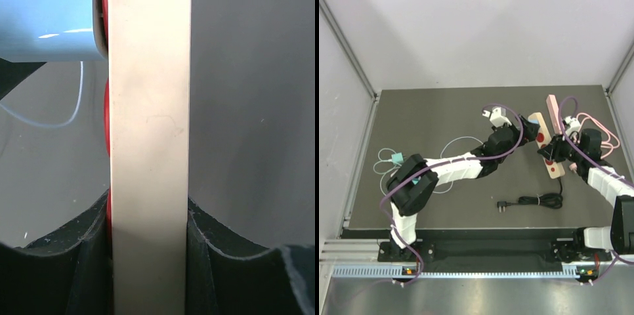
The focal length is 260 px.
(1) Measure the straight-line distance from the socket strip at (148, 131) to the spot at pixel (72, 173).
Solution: Approximately 25 cm.
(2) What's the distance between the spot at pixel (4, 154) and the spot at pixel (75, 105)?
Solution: Approximately 14 cm.
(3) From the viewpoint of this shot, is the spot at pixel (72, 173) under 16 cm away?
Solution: No.
